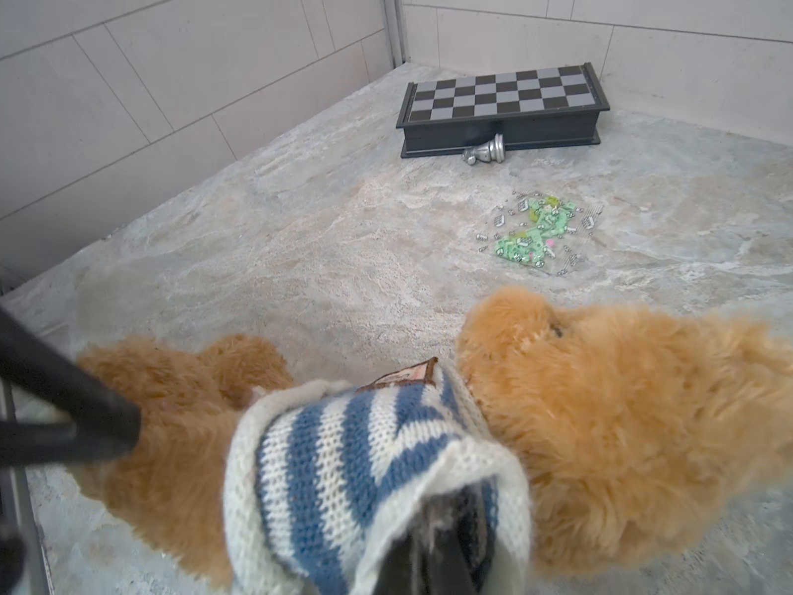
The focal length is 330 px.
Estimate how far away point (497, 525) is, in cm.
7.5
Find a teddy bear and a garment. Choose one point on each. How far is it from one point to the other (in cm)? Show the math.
Teddy bear: at (649, 414), depth ≈ 9.8 cm
Garment: at (338, 465), depth ≈ 8.3 cm
Gap in the image plane ≈ 8.8 cm
Depth gap = 9.8 - 8.3 = 1.5 cm
Straight-line distance = sqrt(gap in the image plane^2 + depth gap^2) = sqrt(8.8^2 + 1.5^2) = 8.9 cm
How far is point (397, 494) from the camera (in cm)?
7.5
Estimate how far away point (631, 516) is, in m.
0.09
